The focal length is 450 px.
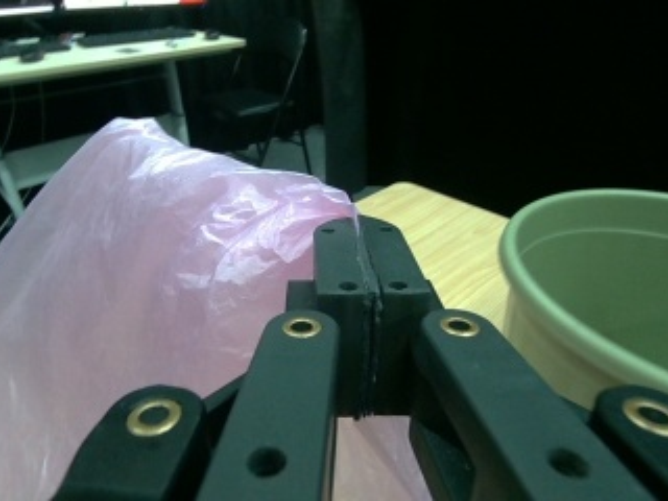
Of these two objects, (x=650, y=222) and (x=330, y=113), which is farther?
(x=330, y=113)

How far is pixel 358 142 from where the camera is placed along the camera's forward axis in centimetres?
168.5

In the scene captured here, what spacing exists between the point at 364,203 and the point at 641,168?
0.80 metres

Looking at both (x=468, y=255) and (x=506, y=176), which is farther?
(x=506, y=176)

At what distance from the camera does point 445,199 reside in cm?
77.6

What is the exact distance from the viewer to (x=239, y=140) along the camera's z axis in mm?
2465

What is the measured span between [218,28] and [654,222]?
228.6cm

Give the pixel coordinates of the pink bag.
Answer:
[113,303]

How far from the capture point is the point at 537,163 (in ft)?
4.25

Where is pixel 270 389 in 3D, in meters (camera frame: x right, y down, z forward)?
(-0.009, 0.019, 0.060)

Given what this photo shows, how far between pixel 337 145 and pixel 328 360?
1.66 metres

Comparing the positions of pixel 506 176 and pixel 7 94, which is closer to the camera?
pixel 506 176

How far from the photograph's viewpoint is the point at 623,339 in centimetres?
37.3

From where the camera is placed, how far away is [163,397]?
0.06 m

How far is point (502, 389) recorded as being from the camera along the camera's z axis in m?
0.06

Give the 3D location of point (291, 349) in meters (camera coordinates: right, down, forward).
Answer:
(-0.007, 0.015, 0.069)

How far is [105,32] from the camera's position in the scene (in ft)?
5.72

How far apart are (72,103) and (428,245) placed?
180.2 cm
